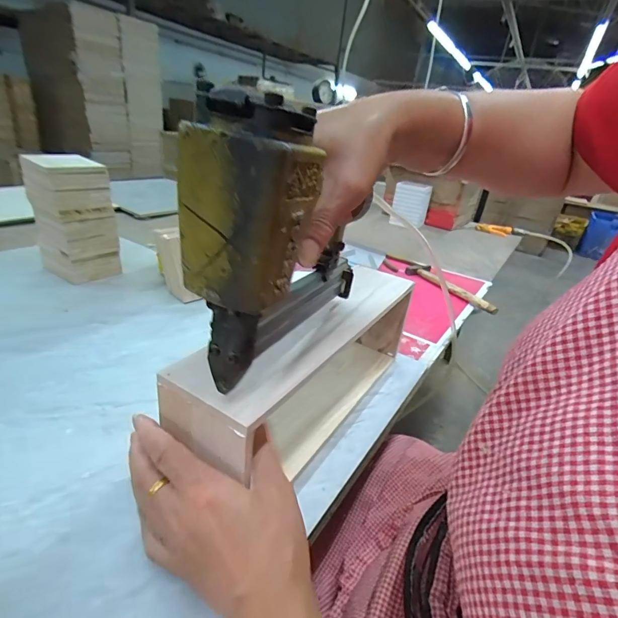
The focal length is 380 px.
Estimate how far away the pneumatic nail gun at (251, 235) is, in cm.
26.8
